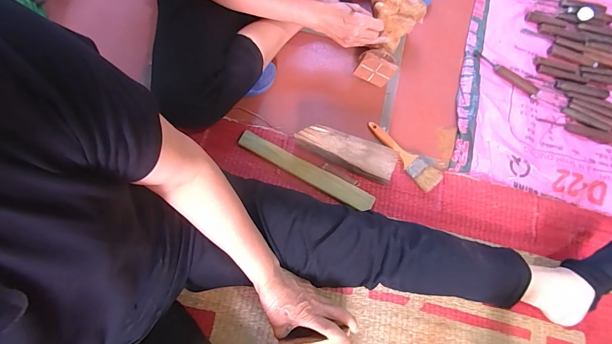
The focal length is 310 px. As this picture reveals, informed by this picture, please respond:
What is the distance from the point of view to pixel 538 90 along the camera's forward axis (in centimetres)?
69.7

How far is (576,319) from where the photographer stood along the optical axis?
0.533m

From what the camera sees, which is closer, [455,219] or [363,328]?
[363,328]

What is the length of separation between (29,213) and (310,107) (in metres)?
0.541

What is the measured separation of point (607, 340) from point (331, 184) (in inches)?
22.21

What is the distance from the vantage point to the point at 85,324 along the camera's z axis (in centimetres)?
27.1

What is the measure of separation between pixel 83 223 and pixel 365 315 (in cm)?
48.3

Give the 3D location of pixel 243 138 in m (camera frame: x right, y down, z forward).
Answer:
(-0.124, -0.066, 0.618)

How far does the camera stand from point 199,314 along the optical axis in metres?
0.535

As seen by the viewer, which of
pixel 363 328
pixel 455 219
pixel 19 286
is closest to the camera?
pixel 19 286

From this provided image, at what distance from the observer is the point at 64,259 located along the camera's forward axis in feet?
0.693

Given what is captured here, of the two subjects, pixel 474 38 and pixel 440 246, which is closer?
pixel 440 246

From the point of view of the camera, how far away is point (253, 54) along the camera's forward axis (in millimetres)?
592

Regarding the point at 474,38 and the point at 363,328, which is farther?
the point at 474,38

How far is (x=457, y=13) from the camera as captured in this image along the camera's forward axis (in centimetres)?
75.4

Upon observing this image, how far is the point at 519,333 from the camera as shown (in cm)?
55.7

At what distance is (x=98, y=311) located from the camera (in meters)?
0.282

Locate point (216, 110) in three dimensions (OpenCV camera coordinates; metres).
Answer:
(-0.161, -0.110, 0.564)

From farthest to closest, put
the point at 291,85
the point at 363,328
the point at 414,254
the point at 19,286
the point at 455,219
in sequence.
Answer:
the point at 291,85
the point at 455,219
the point at 363,328
the point at 414,254
the point at 19,286

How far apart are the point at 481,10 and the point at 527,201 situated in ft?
1.554

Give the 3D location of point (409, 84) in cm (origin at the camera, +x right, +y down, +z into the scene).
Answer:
(23.7, -20.1, 71.7)

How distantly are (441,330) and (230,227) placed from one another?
41.9 centimetres

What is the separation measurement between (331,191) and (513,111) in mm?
444
